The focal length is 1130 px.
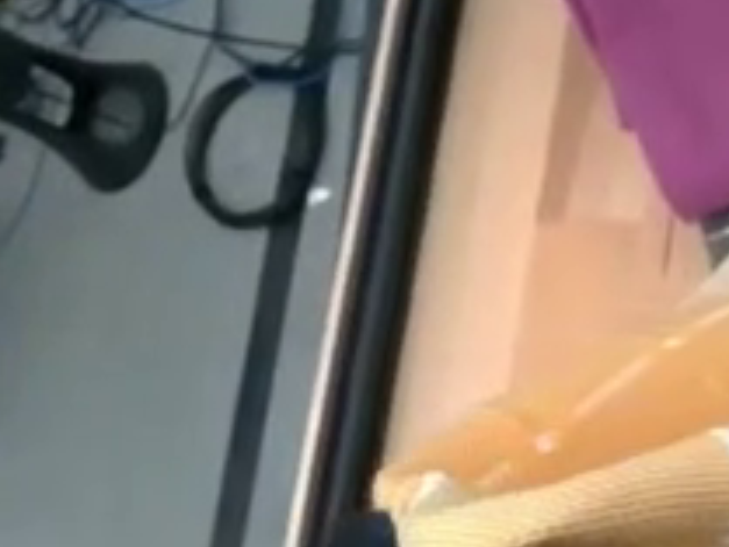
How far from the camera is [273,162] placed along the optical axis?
5.988ft

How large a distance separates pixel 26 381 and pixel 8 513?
25.7cm

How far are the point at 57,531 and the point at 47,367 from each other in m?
0.32

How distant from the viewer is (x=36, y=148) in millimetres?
2299

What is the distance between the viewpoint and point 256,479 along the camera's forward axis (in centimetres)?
171.7

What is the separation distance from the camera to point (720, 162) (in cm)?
35.0

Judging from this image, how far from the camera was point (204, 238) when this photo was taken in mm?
1914

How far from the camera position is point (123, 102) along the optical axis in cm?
208.9

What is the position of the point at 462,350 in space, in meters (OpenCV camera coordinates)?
(0.037, 0.030, 0.441)

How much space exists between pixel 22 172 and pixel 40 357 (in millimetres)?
413

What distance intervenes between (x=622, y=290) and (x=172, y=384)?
154.4cm

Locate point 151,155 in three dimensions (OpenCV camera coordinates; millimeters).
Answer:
(-385, -209, 2033)

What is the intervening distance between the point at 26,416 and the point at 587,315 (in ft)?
6.20

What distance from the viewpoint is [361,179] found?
47.3cm

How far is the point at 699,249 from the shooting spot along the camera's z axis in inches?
15.32

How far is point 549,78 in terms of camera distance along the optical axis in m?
0.45

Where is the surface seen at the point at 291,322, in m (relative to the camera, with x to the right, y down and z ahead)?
(-0.116, 0.078, 1.742)

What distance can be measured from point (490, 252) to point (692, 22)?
0.12 m
